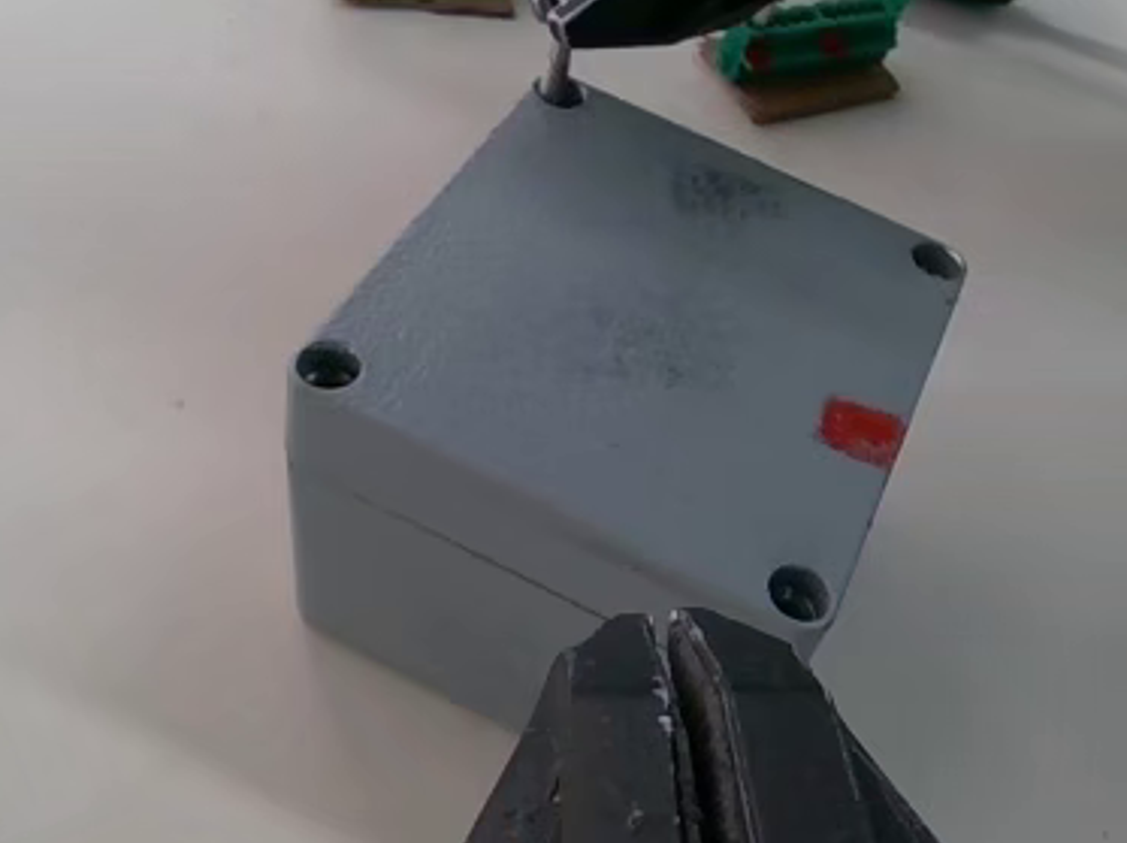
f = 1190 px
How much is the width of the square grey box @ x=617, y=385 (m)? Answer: 0.063 m.
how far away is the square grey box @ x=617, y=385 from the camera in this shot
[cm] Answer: 13.5 cm.
